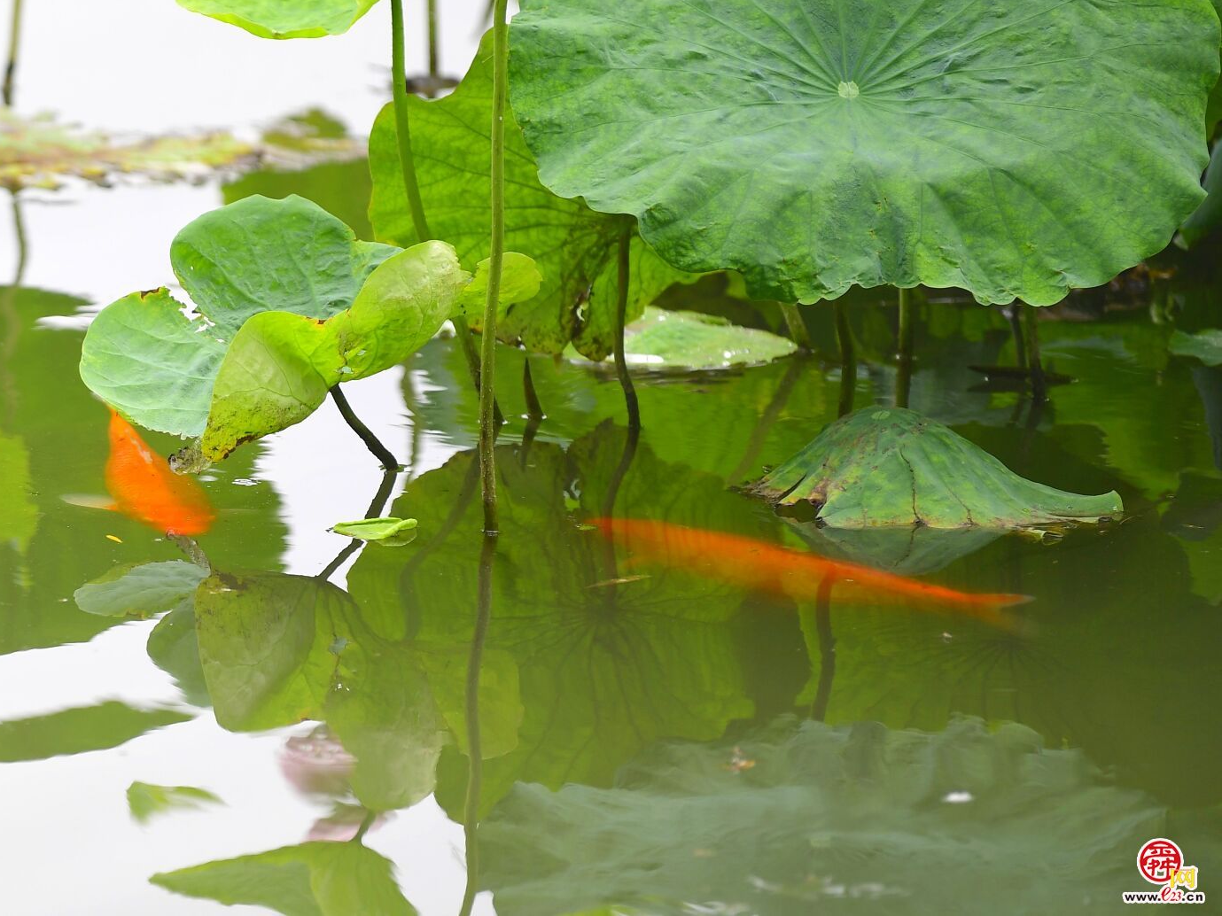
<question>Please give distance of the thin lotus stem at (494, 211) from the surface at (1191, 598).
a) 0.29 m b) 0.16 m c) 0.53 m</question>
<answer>c</answer>
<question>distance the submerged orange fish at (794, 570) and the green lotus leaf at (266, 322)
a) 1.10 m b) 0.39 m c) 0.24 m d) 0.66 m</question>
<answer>b</answer>
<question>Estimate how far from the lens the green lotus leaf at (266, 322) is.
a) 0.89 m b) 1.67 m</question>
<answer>b</answer>
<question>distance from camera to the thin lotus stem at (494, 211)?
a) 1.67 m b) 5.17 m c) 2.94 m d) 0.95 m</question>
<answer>a</answer>
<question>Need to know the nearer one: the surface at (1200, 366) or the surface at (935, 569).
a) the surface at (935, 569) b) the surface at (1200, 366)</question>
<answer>a</answer>
